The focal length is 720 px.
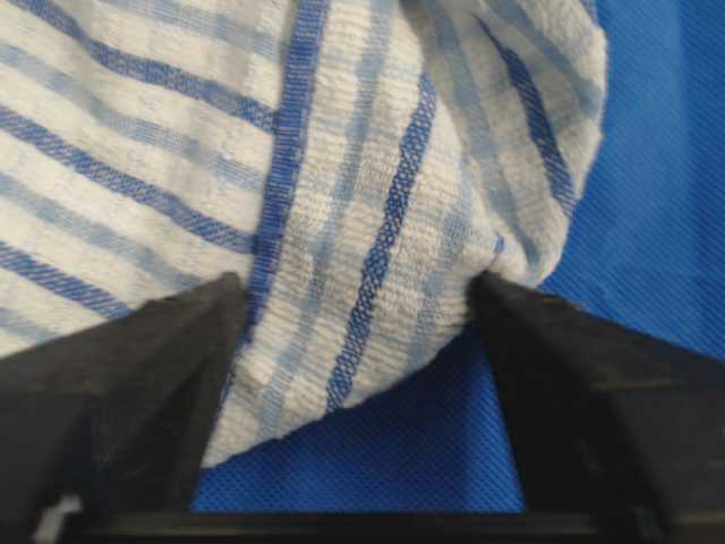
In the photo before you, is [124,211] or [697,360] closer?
[697,360]

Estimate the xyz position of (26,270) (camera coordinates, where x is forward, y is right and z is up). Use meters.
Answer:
(0.162, -0.073, -0.001)

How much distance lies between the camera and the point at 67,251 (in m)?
0.16

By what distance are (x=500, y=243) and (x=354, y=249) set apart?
3.1 cm

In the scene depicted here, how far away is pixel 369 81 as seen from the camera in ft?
0.48

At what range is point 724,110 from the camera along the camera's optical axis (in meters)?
0.16

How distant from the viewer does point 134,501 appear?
0.390 feet

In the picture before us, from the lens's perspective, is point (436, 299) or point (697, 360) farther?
point (436, 299)

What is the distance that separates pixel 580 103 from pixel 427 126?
0.03 meters

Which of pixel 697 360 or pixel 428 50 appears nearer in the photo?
pixel 697 360

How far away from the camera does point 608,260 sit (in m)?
0.17

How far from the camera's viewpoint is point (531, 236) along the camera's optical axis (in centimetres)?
15.8

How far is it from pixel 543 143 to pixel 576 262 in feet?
0.10

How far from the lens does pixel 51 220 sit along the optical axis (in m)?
0.16

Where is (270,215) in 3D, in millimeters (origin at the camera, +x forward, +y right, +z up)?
(159, -18, 11)

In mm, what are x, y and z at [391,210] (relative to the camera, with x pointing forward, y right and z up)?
(153, 9, 12)

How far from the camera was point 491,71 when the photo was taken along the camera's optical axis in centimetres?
15.2

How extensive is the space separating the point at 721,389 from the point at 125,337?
8.8cm

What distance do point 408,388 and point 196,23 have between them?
0.327ft

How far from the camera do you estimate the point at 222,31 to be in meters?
0.16
